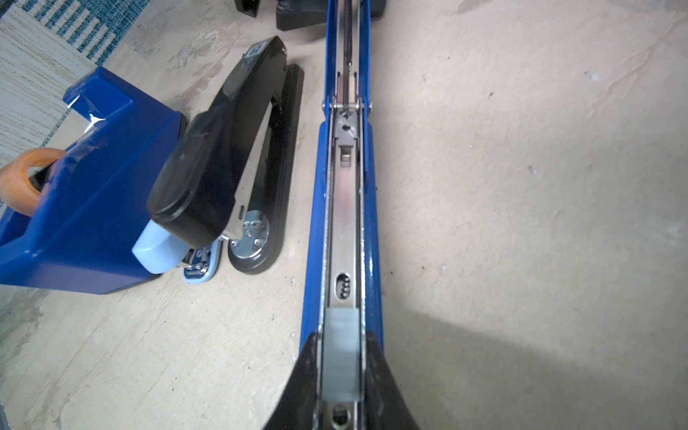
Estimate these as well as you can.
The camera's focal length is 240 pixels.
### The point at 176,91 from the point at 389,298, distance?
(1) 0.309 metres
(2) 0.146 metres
1

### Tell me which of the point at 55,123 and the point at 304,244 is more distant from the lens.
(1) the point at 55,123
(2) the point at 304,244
1

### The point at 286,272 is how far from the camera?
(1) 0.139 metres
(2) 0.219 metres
1

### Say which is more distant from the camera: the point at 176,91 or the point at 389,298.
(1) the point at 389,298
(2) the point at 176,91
2

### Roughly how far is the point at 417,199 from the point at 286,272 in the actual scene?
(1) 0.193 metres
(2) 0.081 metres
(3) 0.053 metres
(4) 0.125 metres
2

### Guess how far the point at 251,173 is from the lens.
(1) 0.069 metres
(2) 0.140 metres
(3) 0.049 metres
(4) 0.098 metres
2

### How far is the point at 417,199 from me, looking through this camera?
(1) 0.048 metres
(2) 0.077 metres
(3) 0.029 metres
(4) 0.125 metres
4

